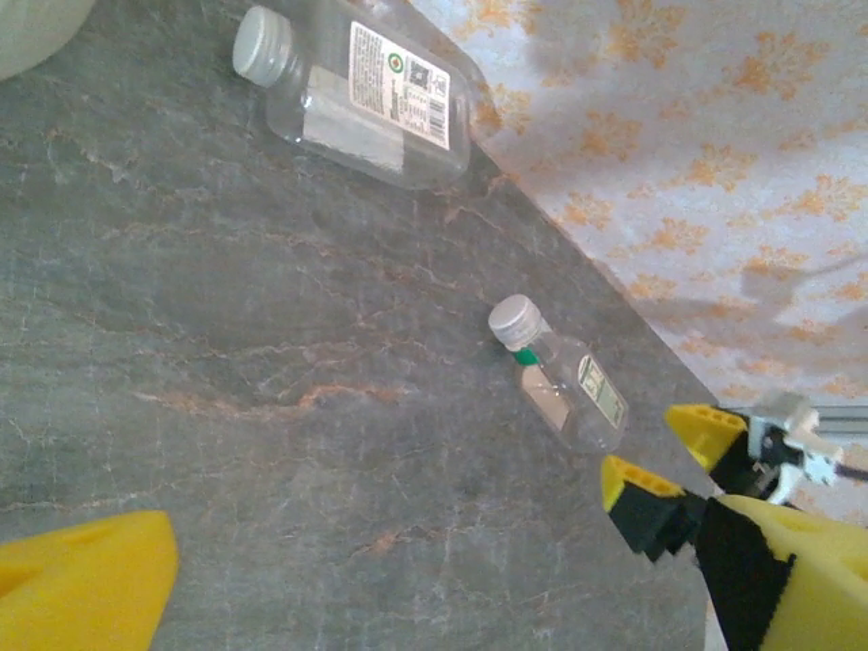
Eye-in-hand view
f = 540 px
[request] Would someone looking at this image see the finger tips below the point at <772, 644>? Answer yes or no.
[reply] No.
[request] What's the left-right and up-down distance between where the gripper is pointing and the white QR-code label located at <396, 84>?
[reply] About 2.6 centimetres to the left and 6.3 centimetres up.
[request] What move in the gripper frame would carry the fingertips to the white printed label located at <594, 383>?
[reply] Using the gripper's own axes, the move from the fingertips to the white printed label located at <594, 383> is 13.7 centimetres to the right, 17.0 centimetres down and 32.2 centimetres forward.
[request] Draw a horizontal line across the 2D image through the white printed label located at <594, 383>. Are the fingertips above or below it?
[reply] The fingertips appear below the white printed label located at <594, 383> in the 2D image.
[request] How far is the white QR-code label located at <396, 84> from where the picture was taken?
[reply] Roughly 35.1 centimetres.
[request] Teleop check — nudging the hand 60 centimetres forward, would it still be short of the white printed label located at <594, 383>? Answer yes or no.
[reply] no
